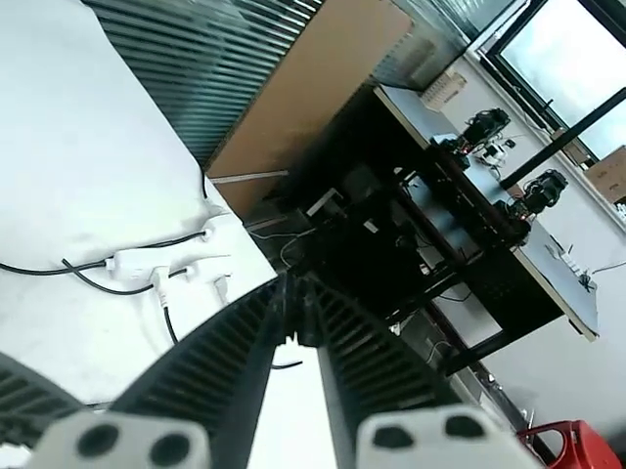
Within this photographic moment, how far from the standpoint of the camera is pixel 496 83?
7.856ft

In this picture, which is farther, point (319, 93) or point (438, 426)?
point (319, 93)

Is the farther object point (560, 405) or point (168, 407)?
point (560, 405)

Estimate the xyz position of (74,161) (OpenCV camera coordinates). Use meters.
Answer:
(-0.275, -0.079, 0.528)

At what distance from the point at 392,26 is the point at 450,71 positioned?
99.3 cm

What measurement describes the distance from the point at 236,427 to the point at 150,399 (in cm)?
1.8

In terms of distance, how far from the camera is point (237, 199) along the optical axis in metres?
1.874

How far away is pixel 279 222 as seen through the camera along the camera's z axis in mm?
2282

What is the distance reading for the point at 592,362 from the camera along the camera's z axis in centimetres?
226.6

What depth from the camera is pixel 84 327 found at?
403 mm

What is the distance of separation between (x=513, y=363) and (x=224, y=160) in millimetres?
1973

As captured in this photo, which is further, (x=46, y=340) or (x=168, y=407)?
(x=46, y=340)

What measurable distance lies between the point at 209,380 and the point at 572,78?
2842mm

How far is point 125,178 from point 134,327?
215 mm

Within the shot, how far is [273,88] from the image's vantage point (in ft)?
4.619

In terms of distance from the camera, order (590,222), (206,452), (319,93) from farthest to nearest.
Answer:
(590,222), (319,93), (206,452)

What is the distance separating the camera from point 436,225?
1676 mm

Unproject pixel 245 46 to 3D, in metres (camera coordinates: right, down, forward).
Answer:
(-0.167, -0.496, 1.216)

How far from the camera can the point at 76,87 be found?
2.041 feet

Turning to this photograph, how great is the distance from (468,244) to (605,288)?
3.279 feet

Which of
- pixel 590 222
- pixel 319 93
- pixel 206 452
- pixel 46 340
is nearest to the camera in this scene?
pixel 206 452

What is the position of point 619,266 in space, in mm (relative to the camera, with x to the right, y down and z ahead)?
(1520, 187, 2166)

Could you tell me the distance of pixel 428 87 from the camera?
247.5 centimetres
